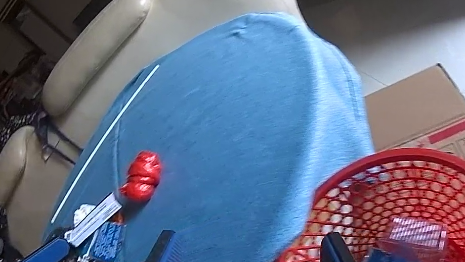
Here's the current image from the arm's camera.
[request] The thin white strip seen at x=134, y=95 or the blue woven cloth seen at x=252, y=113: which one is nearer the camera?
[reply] the blue woven cloth
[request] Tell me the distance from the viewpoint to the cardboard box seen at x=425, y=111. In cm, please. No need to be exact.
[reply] approx. 42cm
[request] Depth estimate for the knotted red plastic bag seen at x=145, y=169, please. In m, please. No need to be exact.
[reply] approx. 0.42m
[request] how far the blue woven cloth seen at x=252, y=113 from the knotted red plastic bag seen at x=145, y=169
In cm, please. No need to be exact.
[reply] approx. 18cm
